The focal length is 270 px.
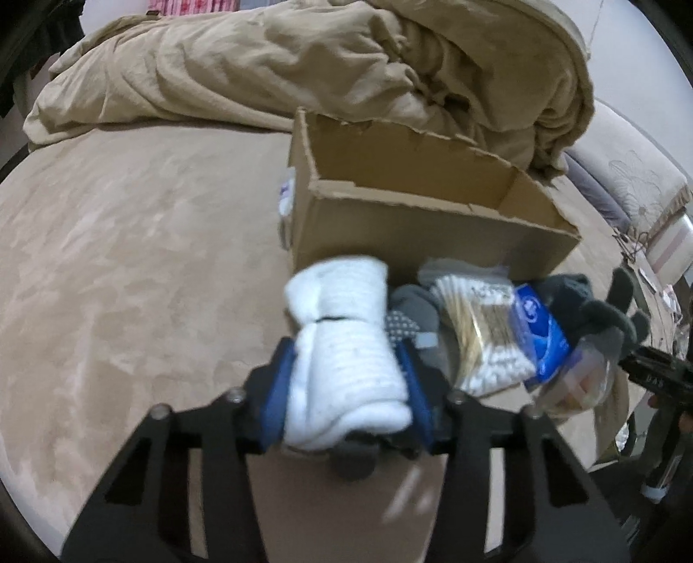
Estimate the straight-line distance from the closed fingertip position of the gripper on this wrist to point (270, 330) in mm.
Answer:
40

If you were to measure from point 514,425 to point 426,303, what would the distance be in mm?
83

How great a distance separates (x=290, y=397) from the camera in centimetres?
9.4

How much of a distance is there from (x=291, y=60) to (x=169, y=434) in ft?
1.168

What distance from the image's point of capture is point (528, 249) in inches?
6.24

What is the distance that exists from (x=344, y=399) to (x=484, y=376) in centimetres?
8.2

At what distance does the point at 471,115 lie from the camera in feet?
1.081

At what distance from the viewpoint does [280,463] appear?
0.323 ft

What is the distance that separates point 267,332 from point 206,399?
0.048 meters

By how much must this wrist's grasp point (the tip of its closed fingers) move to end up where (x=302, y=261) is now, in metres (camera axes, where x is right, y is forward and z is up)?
(-0.021, 0.004, 0.044)

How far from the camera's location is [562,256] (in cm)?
18.4

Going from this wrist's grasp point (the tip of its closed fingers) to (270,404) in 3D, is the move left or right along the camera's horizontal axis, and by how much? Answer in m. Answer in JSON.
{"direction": "left", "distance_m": 0.023}

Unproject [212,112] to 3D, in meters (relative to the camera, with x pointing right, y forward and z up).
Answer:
(-0.171, 0.264, 0.219)

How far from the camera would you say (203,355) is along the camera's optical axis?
0.115m

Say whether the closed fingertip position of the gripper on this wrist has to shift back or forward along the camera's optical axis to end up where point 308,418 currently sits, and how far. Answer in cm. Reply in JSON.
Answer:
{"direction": "back", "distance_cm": 4.3}

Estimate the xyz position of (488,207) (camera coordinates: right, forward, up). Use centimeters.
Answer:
(17.4, 28.0, 8.8)

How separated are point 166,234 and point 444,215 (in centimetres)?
17.6

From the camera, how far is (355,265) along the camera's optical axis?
0.128 m

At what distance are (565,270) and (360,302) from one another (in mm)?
324

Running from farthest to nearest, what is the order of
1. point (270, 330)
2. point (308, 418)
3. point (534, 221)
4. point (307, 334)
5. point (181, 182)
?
1. point (534, 221)
2. point (181, 182)
3. point (270, 330)
4. point (307, 334)
5. point (308, 418)

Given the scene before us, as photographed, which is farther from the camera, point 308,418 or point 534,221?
point 534,221

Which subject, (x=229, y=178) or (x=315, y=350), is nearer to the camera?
(x=315, y=350)

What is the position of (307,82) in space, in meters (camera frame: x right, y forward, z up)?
(-0.045, 0.257, 0.241)

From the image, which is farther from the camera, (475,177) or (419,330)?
(475,177)

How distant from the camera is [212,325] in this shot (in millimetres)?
126

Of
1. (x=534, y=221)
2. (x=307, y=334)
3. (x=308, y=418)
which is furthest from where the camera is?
(x=534, y=221)

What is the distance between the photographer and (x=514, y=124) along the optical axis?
1.039ft
